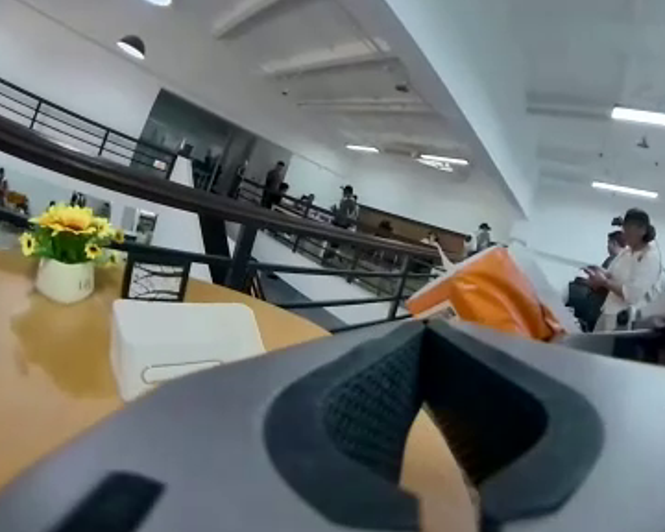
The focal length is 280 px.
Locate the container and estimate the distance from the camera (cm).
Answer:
(178, 340), 46.2 cm

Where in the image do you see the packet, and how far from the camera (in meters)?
[484, 292], 0.174 meters

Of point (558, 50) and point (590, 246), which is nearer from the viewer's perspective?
point (558, 50)

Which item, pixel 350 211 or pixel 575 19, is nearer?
pixel 575 19

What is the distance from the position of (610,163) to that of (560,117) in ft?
5.109

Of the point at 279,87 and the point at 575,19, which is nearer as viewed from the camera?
the point at 575,19

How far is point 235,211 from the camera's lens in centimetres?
92.0

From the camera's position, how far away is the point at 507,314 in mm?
172

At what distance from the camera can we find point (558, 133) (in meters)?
2.705

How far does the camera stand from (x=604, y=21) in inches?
38.05

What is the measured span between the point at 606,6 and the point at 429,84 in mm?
1847

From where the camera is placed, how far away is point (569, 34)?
1.311 meters

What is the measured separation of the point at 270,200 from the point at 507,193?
4.169 metres

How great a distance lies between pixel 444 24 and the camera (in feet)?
3.573

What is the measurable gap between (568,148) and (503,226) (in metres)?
1.835

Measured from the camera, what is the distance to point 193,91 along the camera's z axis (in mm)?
4221

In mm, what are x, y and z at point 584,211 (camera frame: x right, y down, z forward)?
(4280, -707, 3490)

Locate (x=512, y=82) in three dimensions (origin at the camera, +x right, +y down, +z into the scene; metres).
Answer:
(1.762, -1.828, 1.996)

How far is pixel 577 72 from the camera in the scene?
168.0 centimetres
